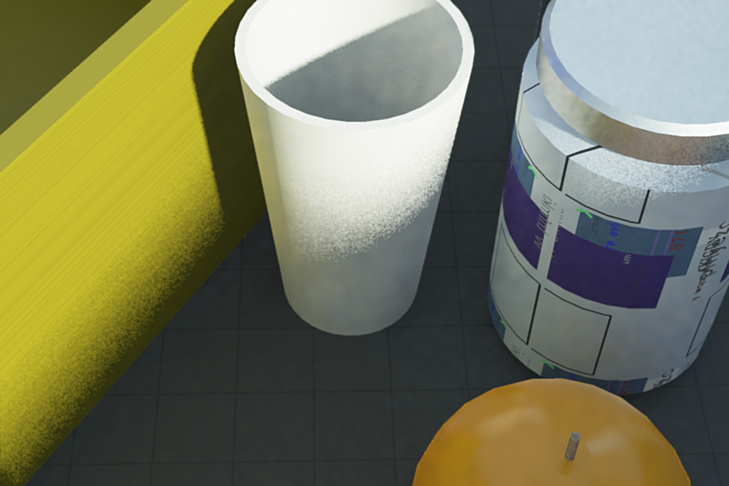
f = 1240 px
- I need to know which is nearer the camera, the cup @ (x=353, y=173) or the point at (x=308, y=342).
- the cup @ (x=353, y=173)
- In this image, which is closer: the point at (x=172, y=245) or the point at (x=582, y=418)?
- the point at (x=582, y=418)
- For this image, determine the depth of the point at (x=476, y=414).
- approximately 329 millimetres
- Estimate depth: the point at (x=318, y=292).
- approximately 401 millimetres
